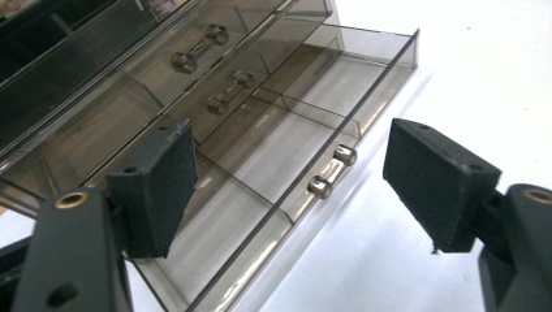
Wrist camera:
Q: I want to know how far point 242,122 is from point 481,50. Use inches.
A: 6.9 in.
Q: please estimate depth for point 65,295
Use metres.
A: 0.048 m.
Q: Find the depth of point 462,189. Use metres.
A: 0.073 m.
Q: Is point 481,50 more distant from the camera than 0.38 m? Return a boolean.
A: False
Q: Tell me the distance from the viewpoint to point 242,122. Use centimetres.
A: 20.0 cm.
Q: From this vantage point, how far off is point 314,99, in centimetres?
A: 22.8 cm.
